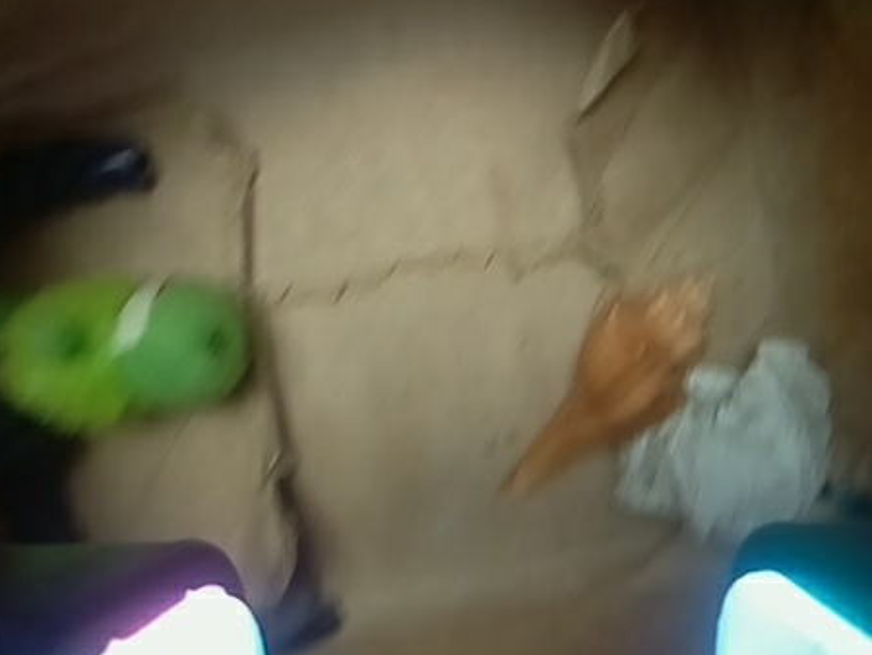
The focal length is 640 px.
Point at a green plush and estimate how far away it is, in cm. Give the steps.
Position in the image: (101, 351)
Edges: (102, 277), (125, 419)
Span in pixels = √((125 - 102)² + (419 - 277)²) = 144 px
Physical span ≈ 3.7 cm
Distance = focal length · physical span / span in pixels = 640 · 3.7 / 144 = 16.4 cm
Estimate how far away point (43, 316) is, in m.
0.153
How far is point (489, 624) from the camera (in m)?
0.188
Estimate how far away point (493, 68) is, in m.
0.186
